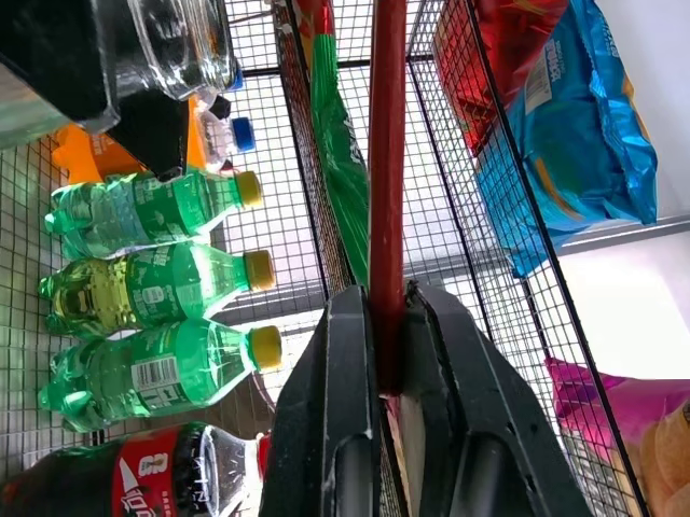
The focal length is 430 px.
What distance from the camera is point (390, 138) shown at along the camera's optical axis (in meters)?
0.088

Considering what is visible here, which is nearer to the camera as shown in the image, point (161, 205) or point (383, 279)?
point (383, 279)

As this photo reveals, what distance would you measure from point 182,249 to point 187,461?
0.144 metres

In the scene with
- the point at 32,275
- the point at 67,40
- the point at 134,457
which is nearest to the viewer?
the point at 67,40

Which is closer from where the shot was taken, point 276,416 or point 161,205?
point 276,416

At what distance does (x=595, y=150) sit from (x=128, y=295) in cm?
31.7

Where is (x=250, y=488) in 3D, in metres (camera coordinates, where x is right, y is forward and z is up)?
(-0.053, 0.244, -0.136)

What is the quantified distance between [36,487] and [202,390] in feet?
0.325

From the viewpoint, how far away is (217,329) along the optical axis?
0.298 meters

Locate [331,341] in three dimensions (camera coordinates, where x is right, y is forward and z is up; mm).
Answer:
(-2, 73, -15)

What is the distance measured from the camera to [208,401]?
28.3cm

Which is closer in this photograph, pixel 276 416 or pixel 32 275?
pixel 276 416

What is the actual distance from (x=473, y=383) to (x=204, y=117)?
1.190 ft

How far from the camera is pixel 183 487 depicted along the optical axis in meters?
0.225

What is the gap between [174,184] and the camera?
321 millimetres

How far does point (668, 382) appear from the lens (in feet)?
0.877

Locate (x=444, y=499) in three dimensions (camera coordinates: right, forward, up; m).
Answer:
(0.015, 0.062, -0.036)

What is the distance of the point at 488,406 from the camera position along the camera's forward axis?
0.200 feet

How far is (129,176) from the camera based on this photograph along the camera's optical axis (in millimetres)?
331

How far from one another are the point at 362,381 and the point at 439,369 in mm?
13

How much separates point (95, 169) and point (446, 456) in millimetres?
364

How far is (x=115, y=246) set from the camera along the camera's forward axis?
322mm

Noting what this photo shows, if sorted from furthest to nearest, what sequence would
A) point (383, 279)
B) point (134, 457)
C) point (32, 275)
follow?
point (32, 275)
point (134, 457)
point (383, 279)
